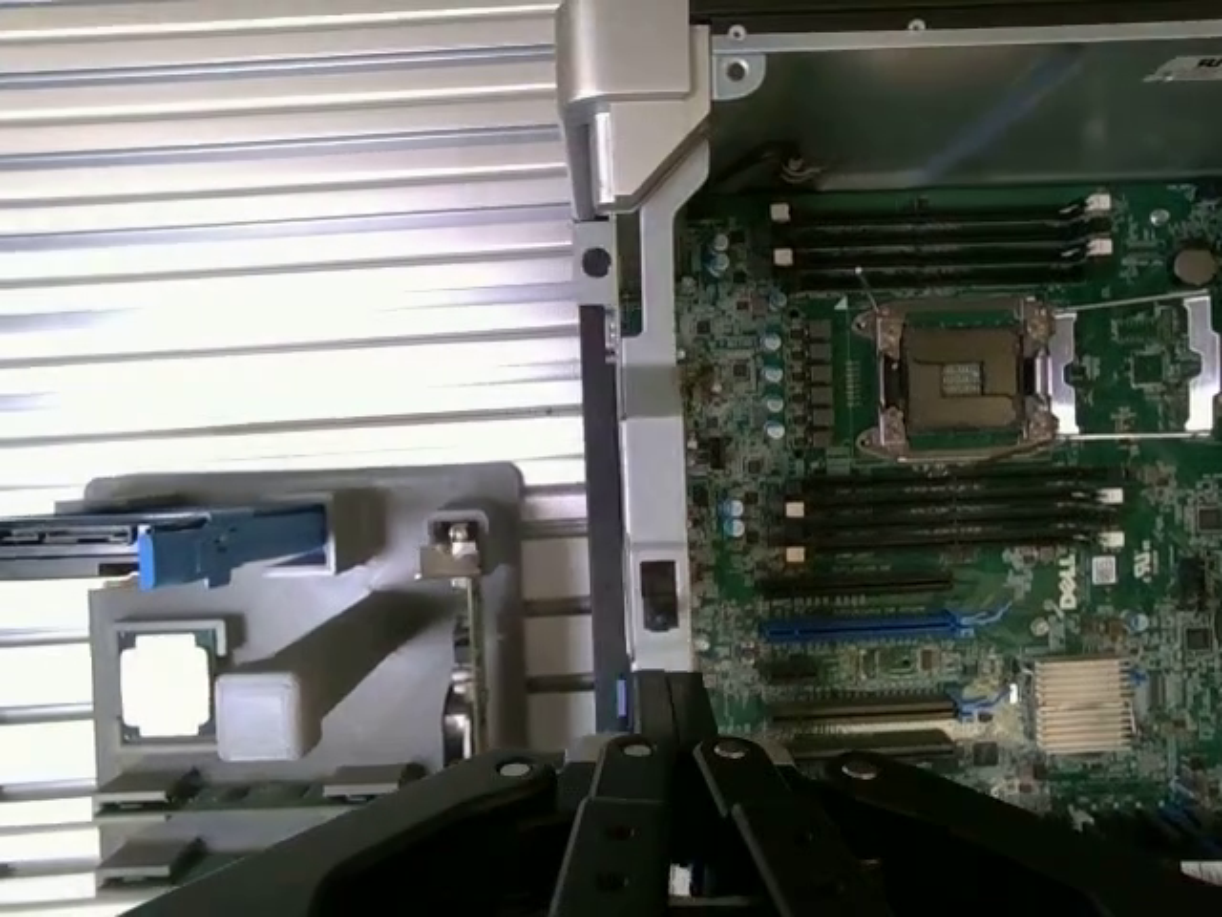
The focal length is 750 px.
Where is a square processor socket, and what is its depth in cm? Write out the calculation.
Position in the image: (961, 362)
Edge pixels: (878, 382), (1046, 378)
Span in the image = √((1046 − 878)² + (382 − 378)²) = 168 px
Real span ≈ 7.8 cm
Depth = focal length × real span / span in the image = 750 × 7.8 / 168 = 34.8 cm
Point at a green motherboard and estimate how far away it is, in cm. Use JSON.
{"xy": [957, 449], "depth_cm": 35.7}
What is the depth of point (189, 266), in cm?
38.0
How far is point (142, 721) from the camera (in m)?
0.361
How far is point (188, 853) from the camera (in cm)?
37.2
